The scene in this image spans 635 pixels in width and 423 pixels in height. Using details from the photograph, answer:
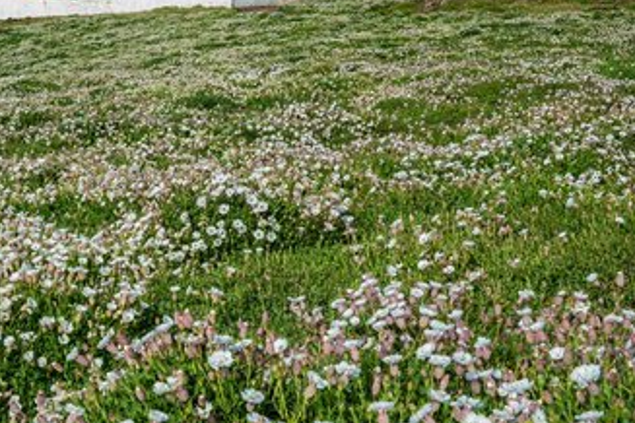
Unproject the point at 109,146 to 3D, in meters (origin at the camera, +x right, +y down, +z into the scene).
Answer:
(-3.92, -1.22, 16.31)

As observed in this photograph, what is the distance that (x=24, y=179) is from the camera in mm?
13371

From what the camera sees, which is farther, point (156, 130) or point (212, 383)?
point (156, 130)

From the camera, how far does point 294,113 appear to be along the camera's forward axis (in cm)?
1960

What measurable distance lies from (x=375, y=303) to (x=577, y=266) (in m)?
2.41

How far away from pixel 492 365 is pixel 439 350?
1.21 feet

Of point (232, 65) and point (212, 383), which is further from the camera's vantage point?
point (232, 65)

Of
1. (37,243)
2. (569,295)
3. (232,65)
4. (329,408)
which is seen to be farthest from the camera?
(232,65)

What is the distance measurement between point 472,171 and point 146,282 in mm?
5994

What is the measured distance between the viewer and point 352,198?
457 inches

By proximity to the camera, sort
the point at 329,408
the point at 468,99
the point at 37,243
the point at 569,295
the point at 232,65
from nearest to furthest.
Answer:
the point at 329,408 < the point at 569,295 < the point at 37,243 < the point at 468,99 < the point at 232,65

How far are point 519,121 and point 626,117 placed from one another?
1.76 meters

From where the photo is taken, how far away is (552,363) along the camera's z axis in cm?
537

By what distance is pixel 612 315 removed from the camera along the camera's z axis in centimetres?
619

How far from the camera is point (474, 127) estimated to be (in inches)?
658

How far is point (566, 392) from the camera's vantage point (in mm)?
4768

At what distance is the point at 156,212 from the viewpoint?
34.4 feet

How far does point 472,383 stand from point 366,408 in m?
0.67

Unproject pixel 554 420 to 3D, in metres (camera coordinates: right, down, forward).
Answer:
(1.10, 0.98, 4.45)

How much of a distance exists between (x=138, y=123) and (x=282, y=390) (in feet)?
48.3

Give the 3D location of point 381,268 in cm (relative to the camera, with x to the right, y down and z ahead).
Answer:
(59, 54, 868)

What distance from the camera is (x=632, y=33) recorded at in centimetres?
3757

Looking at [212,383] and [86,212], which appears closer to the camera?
[212,383]
